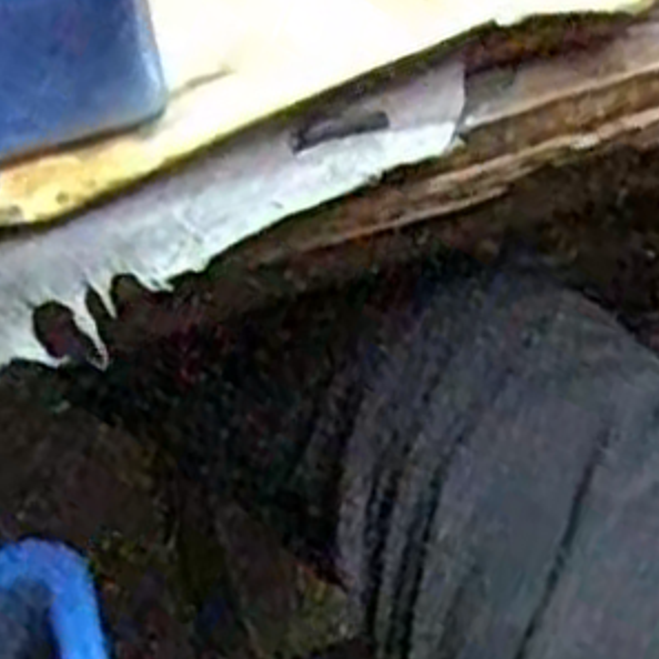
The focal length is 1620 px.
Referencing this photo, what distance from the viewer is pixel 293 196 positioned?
1.229 ft

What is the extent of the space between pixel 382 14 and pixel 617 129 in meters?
0.068

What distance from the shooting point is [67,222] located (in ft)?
1.228

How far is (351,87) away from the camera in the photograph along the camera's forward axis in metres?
0.382

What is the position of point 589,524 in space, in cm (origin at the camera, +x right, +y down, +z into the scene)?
(6.5, 4.9, 40.3)

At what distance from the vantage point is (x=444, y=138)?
38.2 cm

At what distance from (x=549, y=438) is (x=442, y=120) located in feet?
0.329

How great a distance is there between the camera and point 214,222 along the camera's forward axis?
1.231 ft

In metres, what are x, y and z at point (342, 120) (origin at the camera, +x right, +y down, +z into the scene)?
(0.003, -0.049, 0.381)

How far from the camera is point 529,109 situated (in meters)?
0.390

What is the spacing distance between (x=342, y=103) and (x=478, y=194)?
49 mm

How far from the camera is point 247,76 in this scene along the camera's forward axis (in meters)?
0.377

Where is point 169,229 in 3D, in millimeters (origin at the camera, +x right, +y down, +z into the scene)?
(-36, -23, 376)

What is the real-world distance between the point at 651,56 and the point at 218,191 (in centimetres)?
11.1

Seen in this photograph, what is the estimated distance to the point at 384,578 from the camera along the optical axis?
45.5cm

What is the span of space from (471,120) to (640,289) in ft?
1.829

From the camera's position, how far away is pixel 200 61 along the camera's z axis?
379 mm
